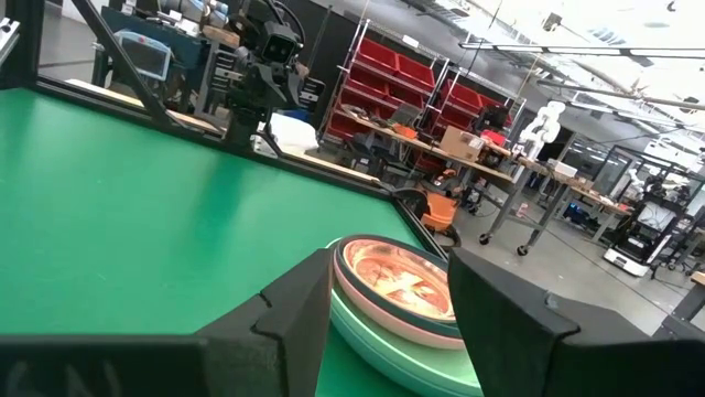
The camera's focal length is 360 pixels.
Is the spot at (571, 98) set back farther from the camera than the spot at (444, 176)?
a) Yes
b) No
a)
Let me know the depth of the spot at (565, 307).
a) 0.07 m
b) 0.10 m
a)
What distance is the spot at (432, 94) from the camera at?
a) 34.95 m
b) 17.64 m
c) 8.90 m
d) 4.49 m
d)
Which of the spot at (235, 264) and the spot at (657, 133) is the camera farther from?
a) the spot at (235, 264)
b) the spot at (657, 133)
b)
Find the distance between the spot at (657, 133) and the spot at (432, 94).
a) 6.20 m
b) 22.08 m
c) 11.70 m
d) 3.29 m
d)
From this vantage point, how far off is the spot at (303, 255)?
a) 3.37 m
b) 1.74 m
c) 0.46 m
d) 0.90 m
c)
